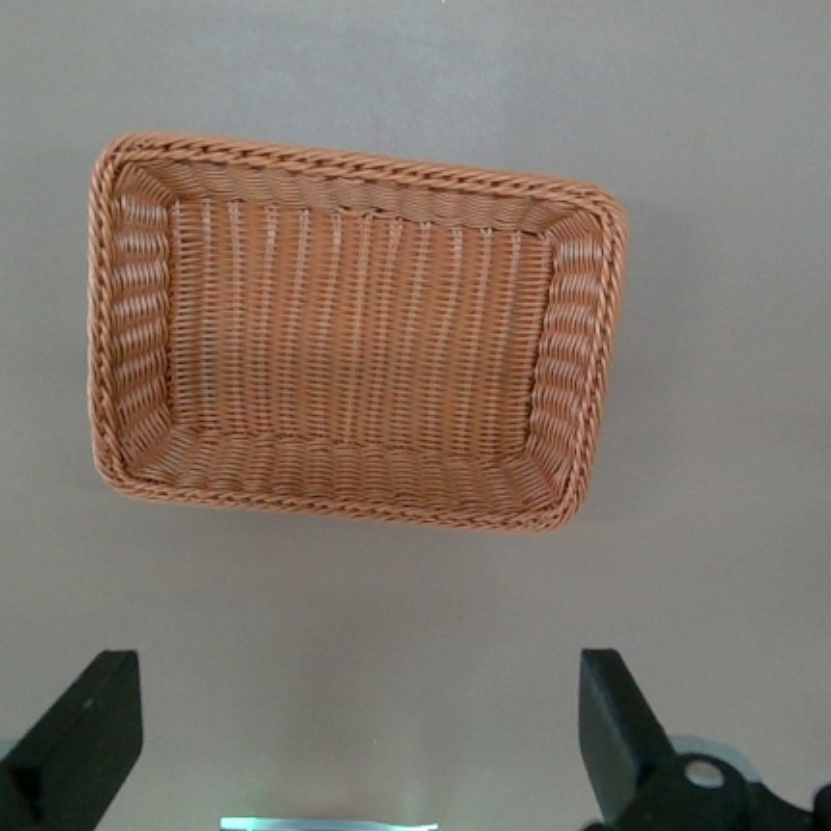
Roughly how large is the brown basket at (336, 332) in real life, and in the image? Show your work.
Physical size ~ 34.0 cm
Edges: (92, 308), (607, 364)
Size in the image = sqrt((607 - 92)**2 + (364 - 308)**2) = 518 px
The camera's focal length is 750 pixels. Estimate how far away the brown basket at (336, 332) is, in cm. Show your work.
Depth = focal length * physical size / size in the image = 750 * 34.0 / 518 = 49.2 cm
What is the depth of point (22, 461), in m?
0.57
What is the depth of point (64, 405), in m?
0.56
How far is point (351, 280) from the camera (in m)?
0.54
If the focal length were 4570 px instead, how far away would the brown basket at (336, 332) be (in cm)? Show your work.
Depth = focal length * physical size / size in the image = 4570 * 34.0 / 518 = 300.0 cm
